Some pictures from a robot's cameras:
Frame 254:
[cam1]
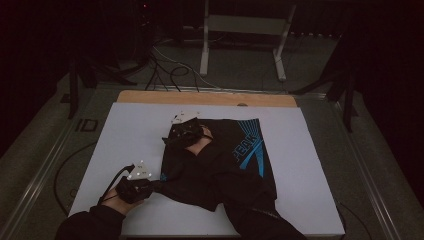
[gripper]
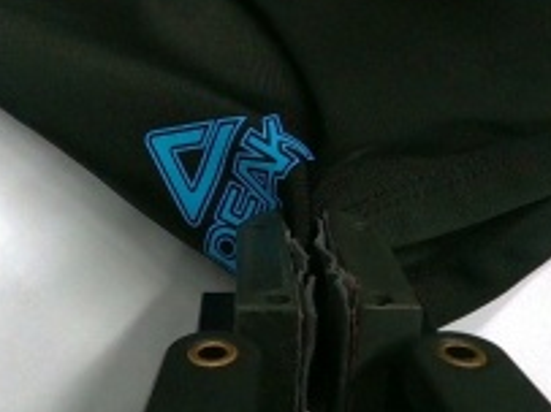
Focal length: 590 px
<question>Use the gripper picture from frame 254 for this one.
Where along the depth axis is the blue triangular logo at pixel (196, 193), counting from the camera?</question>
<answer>The blue triangular logo at pixel (196, 193) sits about 4.8 inches away.</answer>
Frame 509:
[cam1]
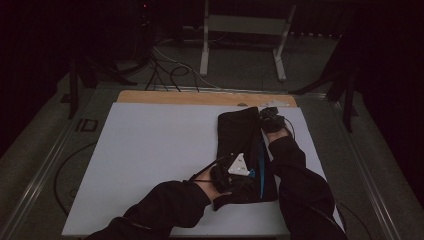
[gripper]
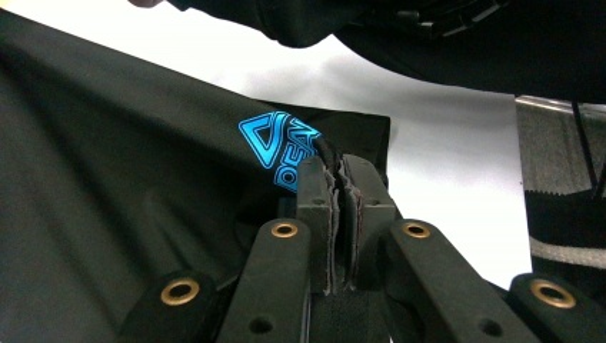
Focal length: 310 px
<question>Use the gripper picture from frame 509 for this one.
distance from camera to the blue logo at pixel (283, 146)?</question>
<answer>Roughly 5.3 inches from the viewpoint.</answer>
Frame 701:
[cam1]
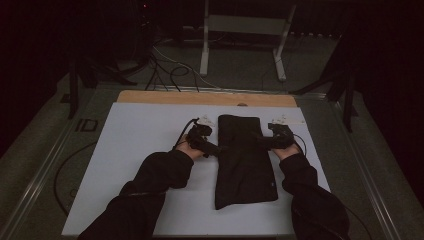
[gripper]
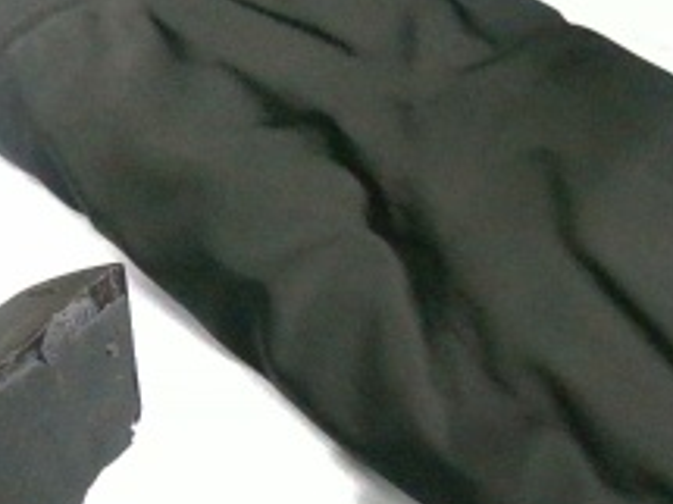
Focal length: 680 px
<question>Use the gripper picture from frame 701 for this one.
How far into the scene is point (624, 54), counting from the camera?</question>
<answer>Depth: 9.5 inches.</answer>
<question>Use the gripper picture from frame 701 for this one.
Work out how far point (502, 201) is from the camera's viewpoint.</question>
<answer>Its depth is about 7.8 inches.</answer>
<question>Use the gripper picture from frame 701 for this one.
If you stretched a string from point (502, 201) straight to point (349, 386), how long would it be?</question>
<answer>They're about 3.1 inches apart.</answer>
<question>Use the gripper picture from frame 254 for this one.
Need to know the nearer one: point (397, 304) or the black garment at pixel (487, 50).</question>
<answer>Going with point (397, 304).</answer>
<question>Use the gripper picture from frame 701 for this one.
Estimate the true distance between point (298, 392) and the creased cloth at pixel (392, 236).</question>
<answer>About 2.1 inches.</answer>
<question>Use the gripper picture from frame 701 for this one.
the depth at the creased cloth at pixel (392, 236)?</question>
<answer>It's 7.2 inches away.</answer>
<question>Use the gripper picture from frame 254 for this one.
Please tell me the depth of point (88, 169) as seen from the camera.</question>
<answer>About 5.8 inches.</answer>
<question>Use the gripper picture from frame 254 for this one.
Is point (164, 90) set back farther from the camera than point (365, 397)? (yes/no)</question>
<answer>Yes.</answer>
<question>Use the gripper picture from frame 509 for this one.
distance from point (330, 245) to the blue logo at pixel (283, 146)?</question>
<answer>approx 2.4 inches</answer>
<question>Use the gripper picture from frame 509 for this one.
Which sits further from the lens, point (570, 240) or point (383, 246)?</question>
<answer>Farther: point (570, 240)</answer>
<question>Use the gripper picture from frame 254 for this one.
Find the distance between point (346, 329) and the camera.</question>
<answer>Close to 3.1 inches.</answer>
